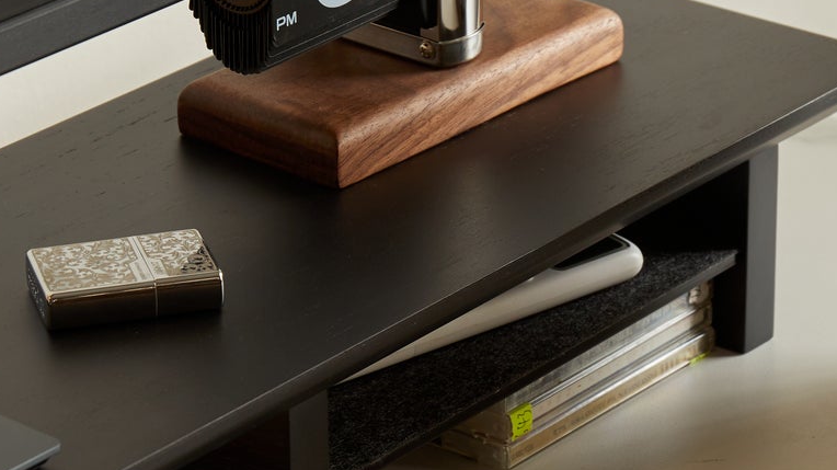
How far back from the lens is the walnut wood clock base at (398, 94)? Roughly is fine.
Around 111 cm.
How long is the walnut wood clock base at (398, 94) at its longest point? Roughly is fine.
Somewhere around 14 cm.
